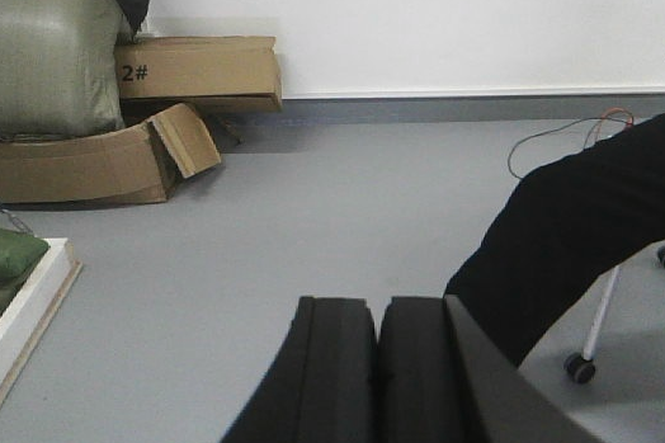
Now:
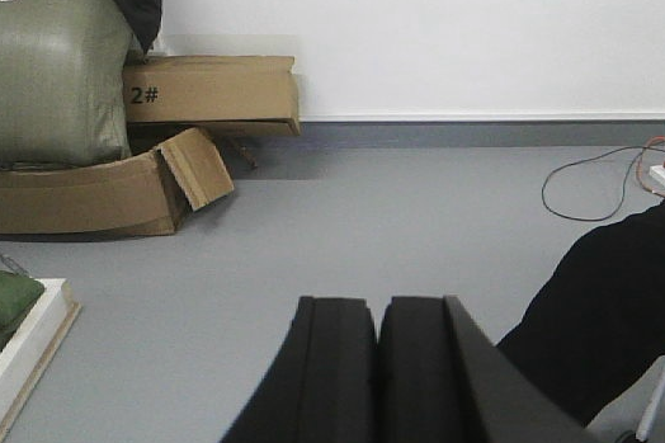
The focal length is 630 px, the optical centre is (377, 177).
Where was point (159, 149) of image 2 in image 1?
[150, 121]
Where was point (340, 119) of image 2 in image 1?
[320, 97]
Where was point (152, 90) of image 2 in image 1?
[142, 68]
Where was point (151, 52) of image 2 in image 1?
[140, 34]
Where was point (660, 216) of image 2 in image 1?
[594, 154]
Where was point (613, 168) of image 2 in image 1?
[573, 138]
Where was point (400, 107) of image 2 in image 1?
[376, 84]
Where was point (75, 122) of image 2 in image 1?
[72, 95]
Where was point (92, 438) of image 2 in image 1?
[99, 372]
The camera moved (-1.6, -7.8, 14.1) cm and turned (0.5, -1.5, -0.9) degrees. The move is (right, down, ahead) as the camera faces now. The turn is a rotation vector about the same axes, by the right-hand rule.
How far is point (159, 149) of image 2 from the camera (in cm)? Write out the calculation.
Match in image 1: (150, 121)
Lens distortion: small
Corrected for the turn = (150, 121) rotated by (-0.5, 1.5, 0.9) degrees = (169, 124)
Disparity in y = 124 − 149 = -25 px
Pixels from centre = 124 − 177 = -53 px
Depth = (focal length × move down − pixels from centre × move ahead) / disparity = (630 × (-7.8) − (-53) × 14.1) / (-25) = (-4914 − (-747.3)) / (-25) = -4166.7 / (-25) = 166.7 cm
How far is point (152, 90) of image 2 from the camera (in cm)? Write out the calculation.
Match in image 1: (142, 68)
Lens distortion: small
Corrected for the turn = (142, 68) rotated by (-0.5, 1.5, 0.9) degrees = (163, 71)
Disparity in y = 71 − 90 = -19 px
Pixels from centre = 71 − 177 = -106 px
Depth = (focal length × move down − pixels from centre × move ahead) / disparity = (630 × (-7.8) − (-106) × 14.1) / (-19) = (-4914 − (-1494.6)) / (-19) = -3419.4 / (-19) = 180.0 cm
